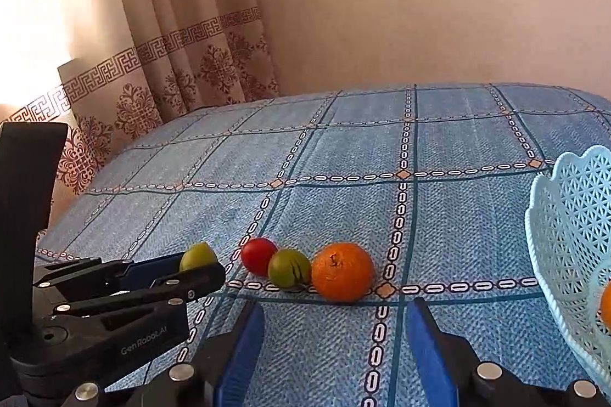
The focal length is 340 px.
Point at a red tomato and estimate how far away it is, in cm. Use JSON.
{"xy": [256, 252], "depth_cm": 23.5}
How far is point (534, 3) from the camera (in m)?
0.788
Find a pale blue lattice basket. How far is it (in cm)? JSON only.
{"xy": [598, 201], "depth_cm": 18.8}
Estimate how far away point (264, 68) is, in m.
1.102
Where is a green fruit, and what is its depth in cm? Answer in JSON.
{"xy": [289, 267], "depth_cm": 21.6}
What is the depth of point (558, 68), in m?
0.899
